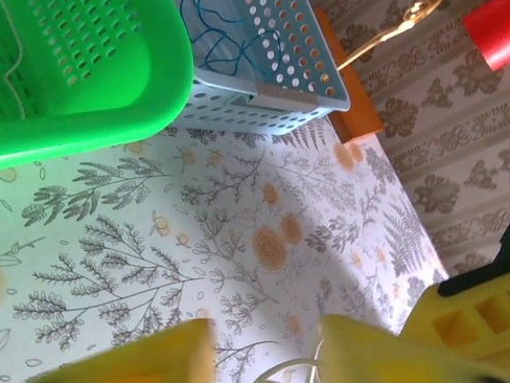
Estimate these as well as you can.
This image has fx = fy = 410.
Would turning the camera right swing it toward or away from the green basket located at (103, 74)? -> away from
If the photo were flipped horizontally, which side would the green basket located at (103, 74) be on, right or left? -> right
